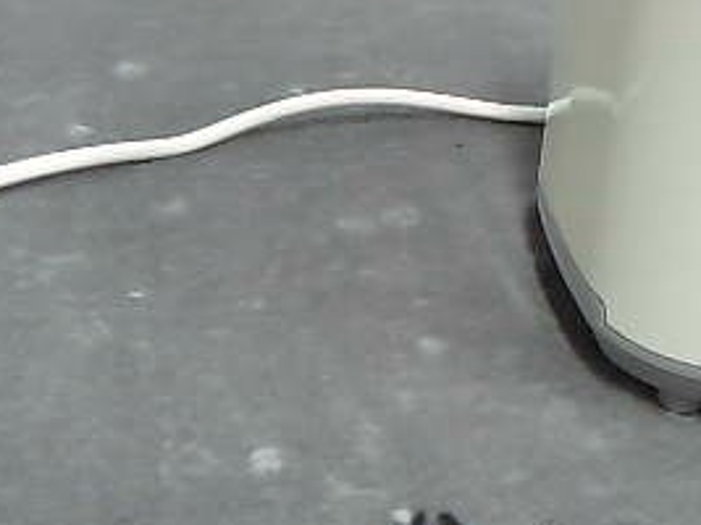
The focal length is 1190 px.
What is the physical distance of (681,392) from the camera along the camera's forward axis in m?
0.337

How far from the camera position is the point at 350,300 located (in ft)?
1.310

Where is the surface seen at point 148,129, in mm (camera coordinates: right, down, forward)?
(-85, -56, 512)

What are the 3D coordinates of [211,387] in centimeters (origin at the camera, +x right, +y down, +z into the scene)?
(-4.1, 3.7, 35.5)

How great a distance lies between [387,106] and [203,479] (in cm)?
26.2

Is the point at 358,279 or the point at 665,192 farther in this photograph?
the point at 358,279

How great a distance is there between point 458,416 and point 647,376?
0.056 m

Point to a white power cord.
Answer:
[40,166]

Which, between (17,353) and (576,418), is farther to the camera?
(17,353)

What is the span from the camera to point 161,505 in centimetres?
31.1

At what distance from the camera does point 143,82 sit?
55.5 cm

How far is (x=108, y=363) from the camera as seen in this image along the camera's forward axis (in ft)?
1.196

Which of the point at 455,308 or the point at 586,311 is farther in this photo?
the point at 455,308

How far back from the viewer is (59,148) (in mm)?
494

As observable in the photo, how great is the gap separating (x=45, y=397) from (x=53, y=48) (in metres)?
0.281

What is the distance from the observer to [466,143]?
0.511 m

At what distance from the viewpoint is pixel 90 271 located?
1.347 ft

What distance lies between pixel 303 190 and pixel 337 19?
7.80 inches
